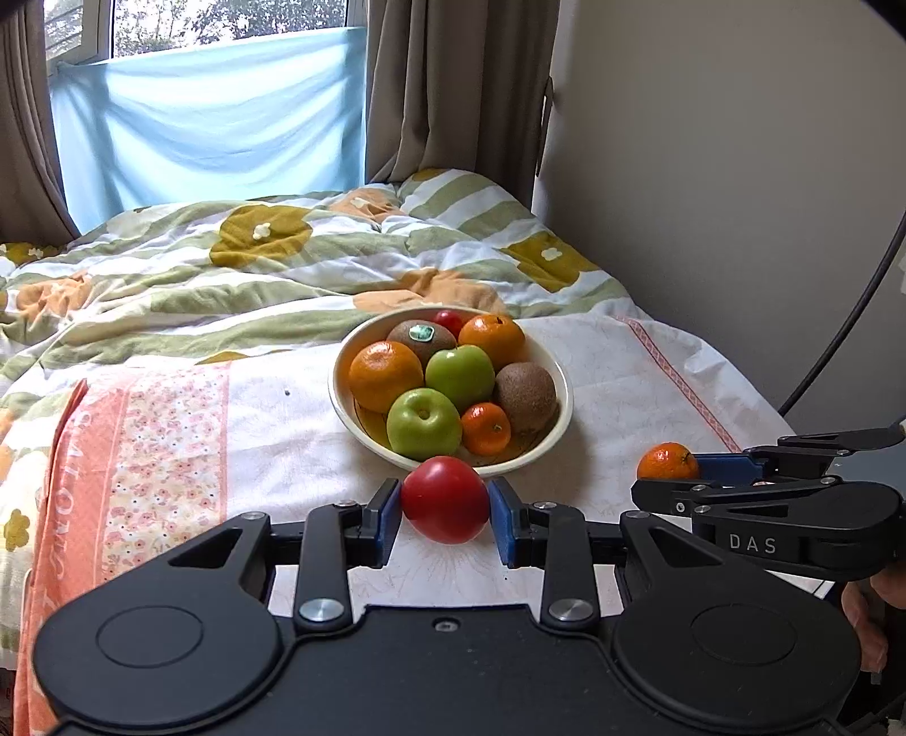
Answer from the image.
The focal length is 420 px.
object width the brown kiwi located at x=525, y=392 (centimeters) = 4.9
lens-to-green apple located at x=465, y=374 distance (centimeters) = 32.3
